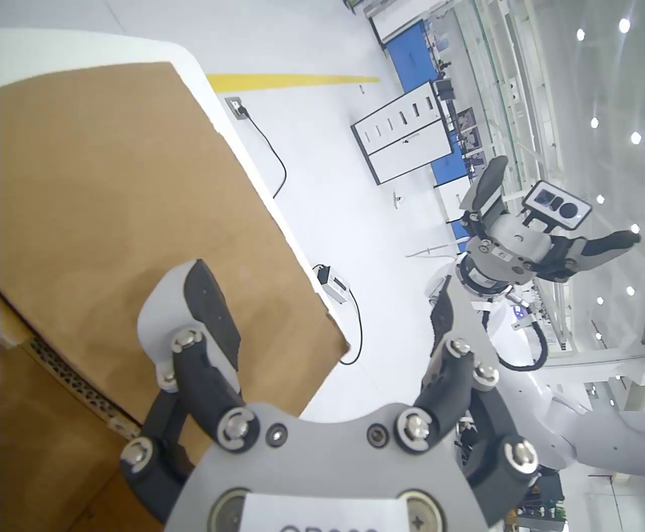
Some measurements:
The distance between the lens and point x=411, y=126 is 8 feet.
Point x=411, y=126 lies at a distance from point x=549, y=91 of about 14 feet.
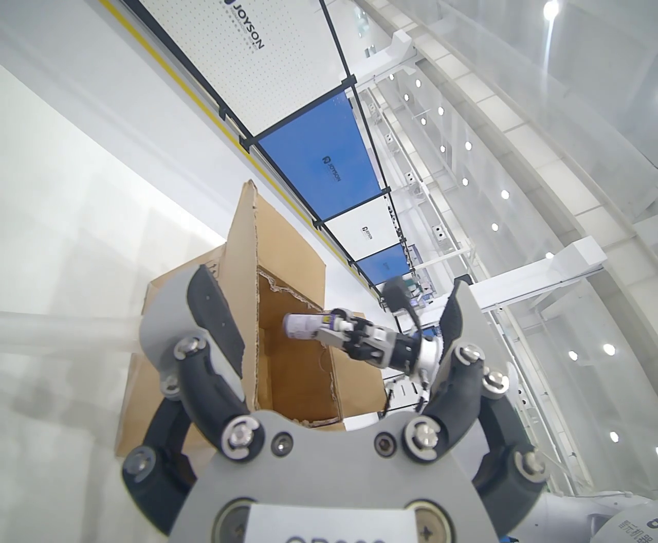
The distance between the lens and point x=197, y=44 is 5 feet.
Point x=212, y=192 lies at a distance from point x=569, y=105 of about 18 feet.
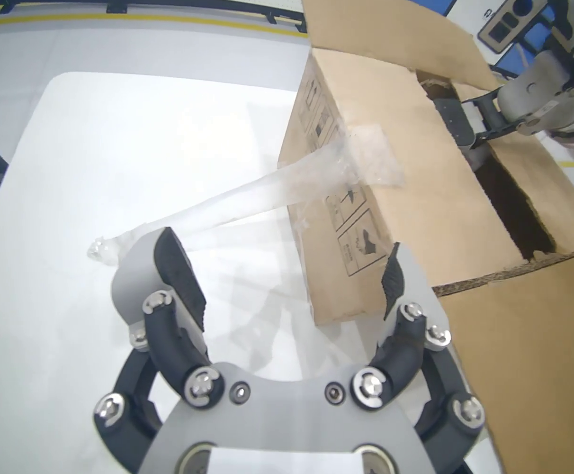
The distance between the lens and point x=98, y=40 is 4 feet.
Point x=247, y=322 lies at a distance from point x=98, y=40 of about 7 feet.
